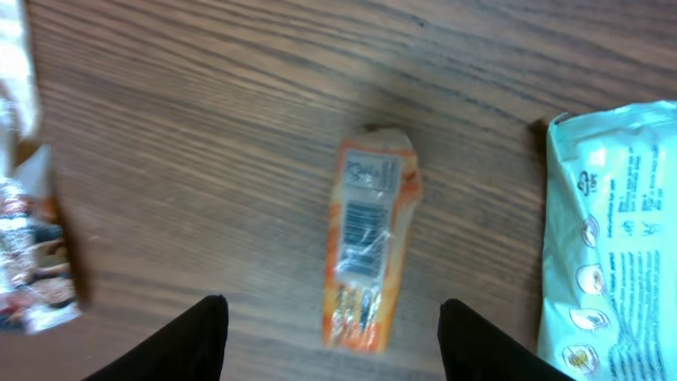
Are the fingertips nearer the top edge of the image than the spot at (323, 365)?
Yes.

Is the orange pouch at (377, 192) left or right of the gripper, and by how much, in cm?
The left/right gap between the gripper fingers and the orange pouch measures 1.3 cm right.

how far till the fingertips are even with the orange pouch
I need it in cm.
In the gripper's forward direction, the gap from the tips to the orange pouch measures 2.4 cm.

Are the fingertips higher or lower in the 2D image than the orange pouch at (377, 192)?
In the 2D image, the fingertips appear lower than the orange pouch at (377, 192).

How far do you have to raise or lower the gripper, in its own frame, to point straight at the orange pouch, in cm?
To line the gripper up with the orange pouch in its own frame, it must move 2.6 cm up.

